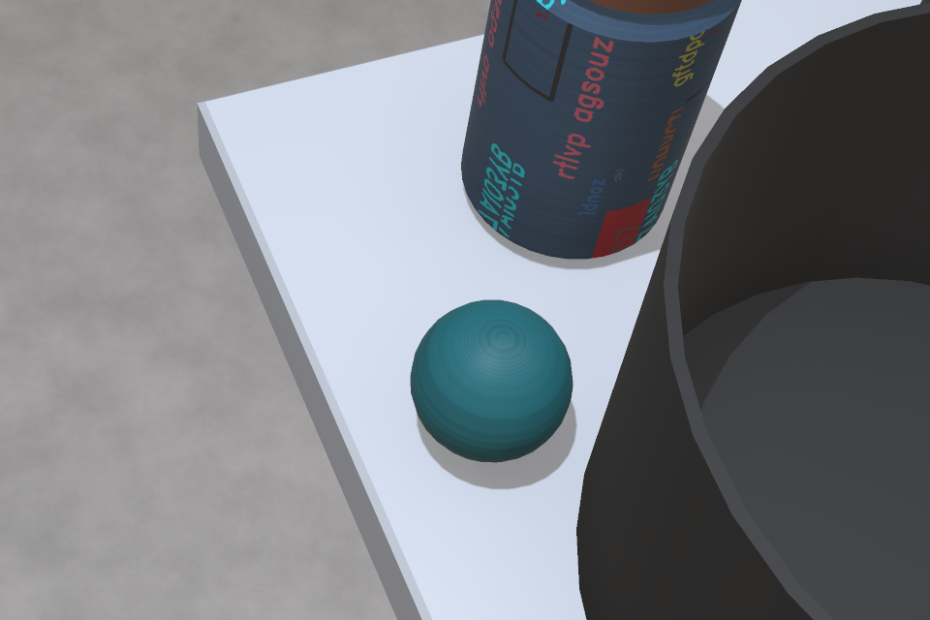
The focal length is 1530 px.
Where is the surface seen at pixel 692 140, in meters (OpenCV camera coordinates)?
(0.072, -0.054, 0.486)

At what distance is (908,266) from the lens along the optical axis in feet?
1.490

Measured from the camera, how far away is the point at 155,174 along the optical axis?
1.361m

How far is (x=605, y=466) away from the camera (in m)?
0.366

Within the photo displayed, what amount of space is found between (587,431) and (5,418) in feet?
2.905

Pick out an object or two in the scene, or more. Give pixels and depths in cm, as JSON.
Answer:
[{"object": "ball", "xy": [491, 381], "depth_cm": 38.1}]

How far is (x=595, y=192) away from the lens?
0.421m

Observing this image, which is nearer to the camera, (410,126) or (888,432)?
(888,432)

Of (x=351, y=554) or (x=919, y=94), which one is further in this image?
(x=351, y=554)

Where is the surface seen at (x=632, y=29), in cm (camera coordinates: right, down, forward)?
(4.0, -6.8, 37.0)

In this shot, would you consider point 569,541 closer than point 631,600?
No

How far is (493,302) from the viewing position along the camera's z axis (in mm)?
397

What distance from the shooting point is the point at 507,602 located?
0.392 m

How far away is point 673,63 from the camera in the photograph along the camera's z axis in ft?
1.250

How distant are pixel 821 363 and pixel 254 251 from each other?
6.65 inches

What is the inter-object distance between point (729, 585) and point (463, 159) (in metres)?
0.195

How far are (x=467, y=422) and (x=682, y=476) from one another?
9.3 cm

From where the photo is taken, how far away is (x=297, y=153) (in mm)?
464
